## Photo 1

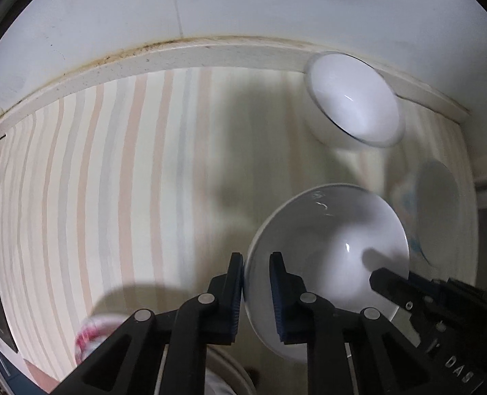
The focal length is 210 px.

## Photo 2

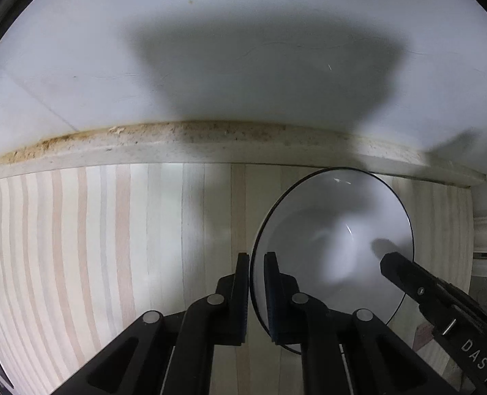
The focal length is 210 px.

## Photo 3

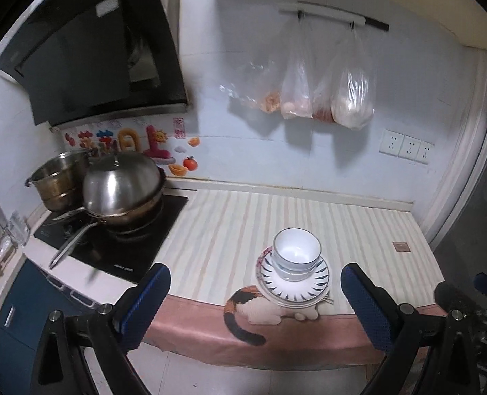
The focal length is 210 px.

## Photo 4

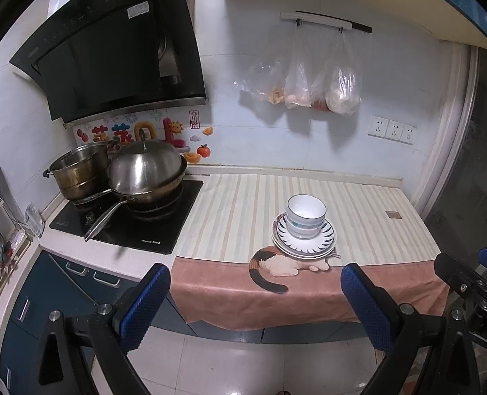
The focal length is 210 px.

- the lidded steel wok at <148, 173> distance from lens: 62 centimetres
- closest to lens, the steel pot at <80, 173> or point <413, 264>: Point <413, 264>
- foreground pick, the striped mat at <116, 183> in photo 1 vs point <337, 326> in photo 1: Point <337, 326> in photo 1
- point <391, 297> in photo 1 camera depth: 11 centimetres
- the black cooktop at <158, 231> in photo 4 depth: 68 centimetres
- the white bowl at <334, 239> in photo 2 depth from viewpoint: 16 centimetres
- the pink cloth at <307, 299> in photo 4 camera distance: 50 centimetres
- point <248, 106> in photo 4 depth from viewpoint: 78 centimetres
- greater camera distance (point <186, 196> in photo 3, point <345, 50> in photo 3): Point <186, 196> in photo 3
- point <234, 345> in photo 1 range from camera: 18 centimetres
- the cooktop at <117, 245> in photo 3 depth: 60 centimetres
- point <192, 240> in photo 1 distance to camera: 20 centimetres
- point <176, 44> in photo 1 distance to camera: 20 centimetres
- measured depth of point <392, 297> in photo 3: 45 centimetres
